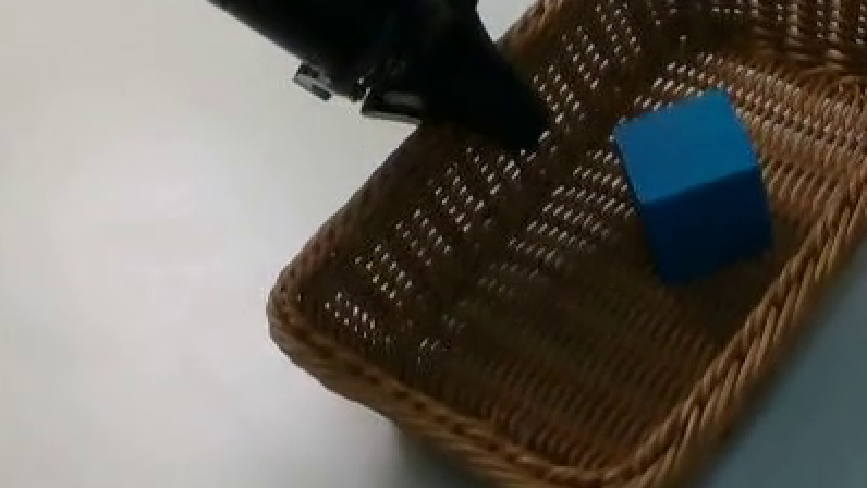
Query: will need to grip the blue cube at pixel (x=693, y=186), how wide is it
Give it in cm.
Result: About 5.3 cm, judging by the image.
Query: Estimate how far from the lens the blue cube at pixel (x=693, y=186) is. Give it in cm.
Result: The blue cube at pixel (x=693, y=186) sits about 54.3 cm away.
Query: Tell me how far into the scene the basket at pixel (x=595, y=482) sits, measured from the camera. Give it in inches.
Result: Looks like 17.4 in.
